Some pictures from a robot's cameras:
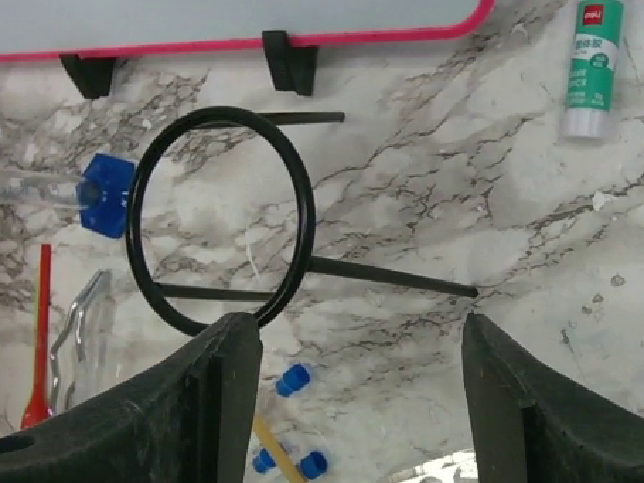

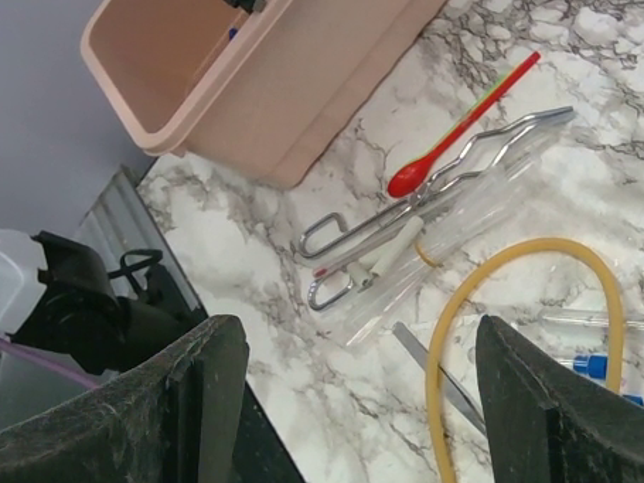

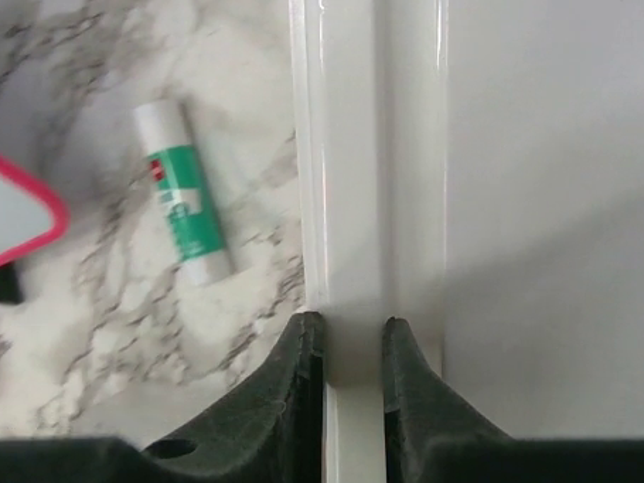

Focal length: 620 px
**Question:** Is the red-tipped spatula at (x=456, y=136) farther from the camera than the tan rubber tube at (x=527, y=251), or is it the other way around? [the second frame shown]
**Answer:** the red-tipped spatula

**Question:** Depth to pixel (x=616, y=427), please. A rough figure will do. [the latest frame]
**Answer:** 16 cm

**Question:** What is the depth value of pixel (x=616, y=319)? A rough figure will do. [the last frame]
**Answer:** 15 cm

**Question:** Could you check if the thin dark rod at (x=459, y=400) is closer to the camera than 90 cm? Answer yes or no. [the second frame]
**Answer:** yes

